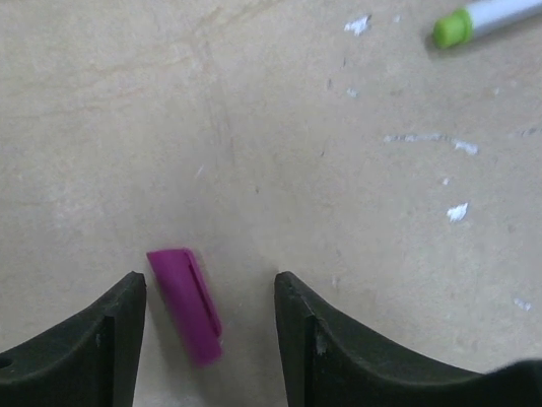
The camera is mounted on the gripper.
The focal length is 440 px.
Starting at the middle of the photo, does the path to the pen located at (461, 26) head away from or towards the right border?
Towards
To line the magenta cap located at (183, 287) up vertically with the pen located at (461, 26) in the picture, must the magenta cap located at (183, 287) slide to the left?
No
